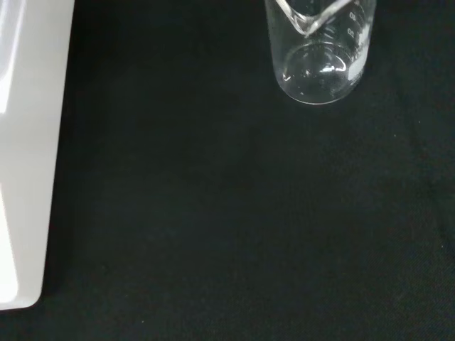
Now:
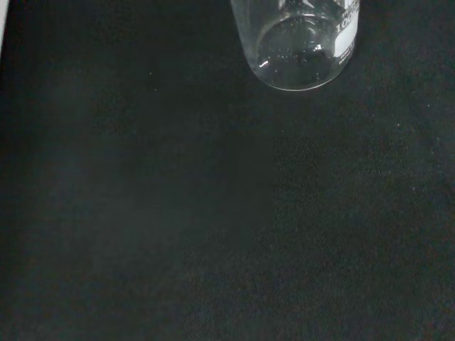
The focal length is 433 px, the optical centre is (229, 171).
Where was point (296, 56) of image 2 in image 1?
[315, 76]
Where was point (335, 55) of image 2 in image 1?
[348, 78]
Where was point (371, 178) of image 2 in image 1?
[371, 176]
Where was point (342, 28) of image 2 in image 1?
[355, 59]
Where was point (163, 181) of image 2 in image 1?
[204, 170]
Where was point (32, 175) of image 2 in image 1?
[96, 160]
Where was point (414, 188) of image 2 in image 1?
[404, 185]
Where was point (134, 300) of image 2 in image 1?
[179, 261]
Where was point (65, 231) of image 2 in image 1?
[124, 206]
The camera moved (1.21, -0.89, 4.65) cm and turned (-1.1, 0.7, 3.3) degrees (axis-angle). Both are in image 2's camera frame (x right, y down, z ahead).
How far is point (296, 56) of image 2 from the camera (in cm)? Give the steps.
Match in image 1: (315, 76)
Lens distortion: small
Corrected for the turn = (315, 76) rotated by (1.1, -0.7, -3.3) degrees = (304, 63)
Disparity in x = 304 - 296 = 8 px, too small to triangulate
Estimated depth ~ 17.4 cm
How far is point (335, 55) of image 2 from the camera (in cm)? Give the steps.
Match in image 1: (348, 78)
Lens distortion: small
Corrected for the turn = (348, 78) rotated by (1.1, -0.7, -3.3) degrees = (337, 63)
Disparity in y = 63 - 55 = 8 px, too small to triangulate
Estimated depth ~ 17.7 cm
